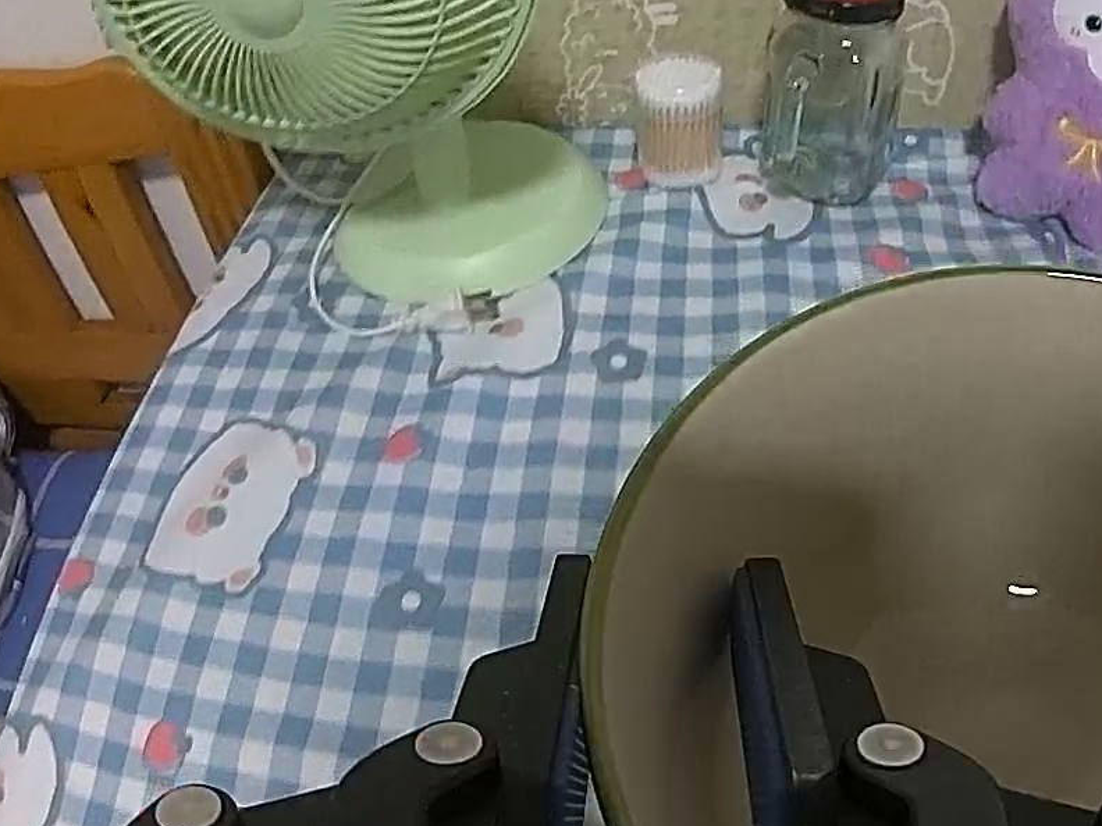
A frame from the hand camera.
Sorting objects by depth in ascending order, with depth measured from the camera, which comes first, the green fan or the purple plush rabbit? The green fan
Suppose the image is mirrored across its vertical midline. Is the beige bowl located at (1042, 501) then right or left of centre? Left
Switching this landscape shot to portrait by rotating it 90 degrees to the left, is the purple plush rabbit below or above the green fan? Above
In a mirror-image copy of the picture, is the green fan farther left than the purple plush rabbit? No
